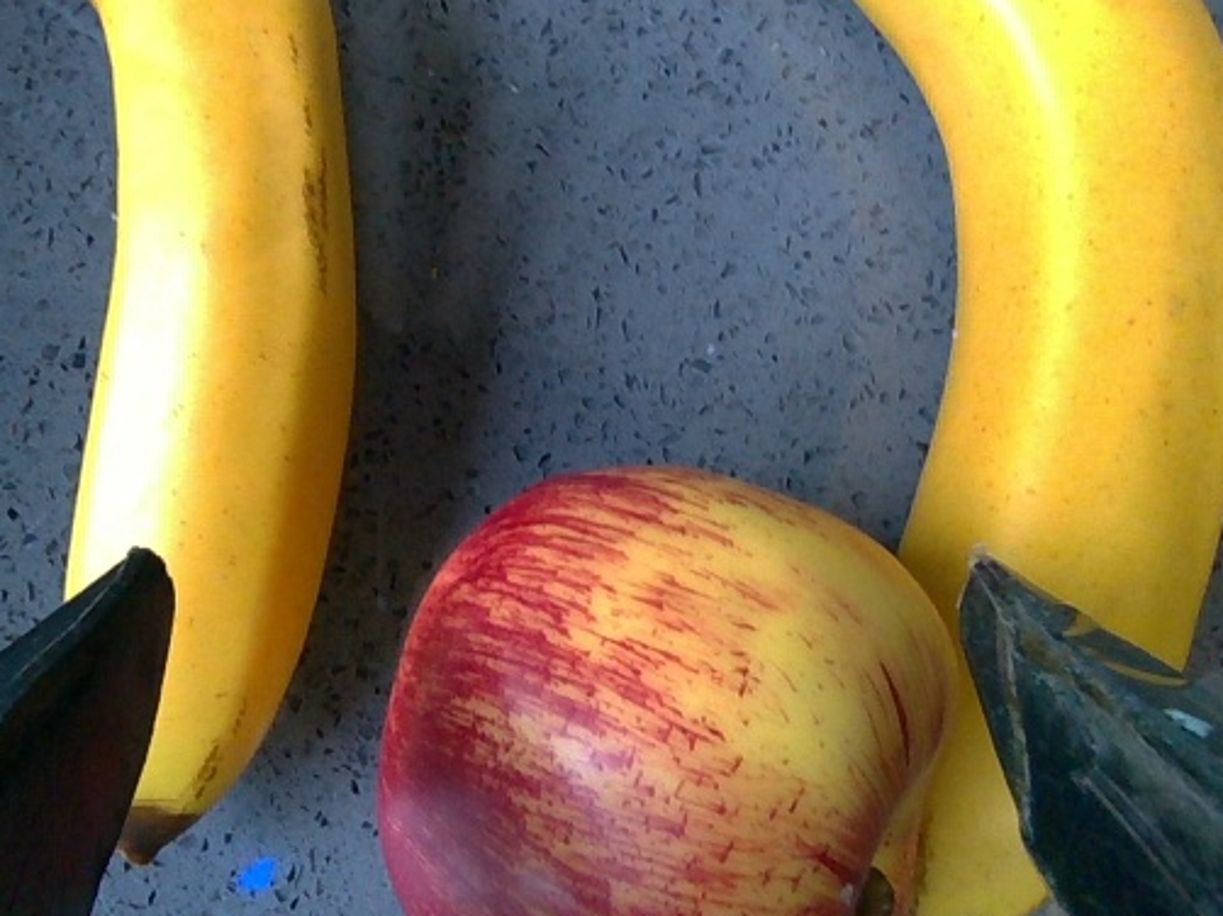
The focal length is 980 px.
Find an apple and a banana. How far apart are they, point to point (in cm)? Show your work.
Apple: at (673, 690), depth: about 9.5 cm
Banana: at (218, 429), depth: about 13.0 cm
Offset in the image plane: about 5.9 cm
Depth offset = 13.0 - 9.5 = 3.5 cm
Straight-line distance = sqrt(offset in the image plane^2 + depth offset^2) = sqrt(5.9^2 + 3.5^2) = 6.9 cm
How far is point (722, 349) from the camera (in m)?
0.174
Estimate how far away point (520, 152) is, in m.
0.179
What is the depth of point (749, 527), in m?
0.107
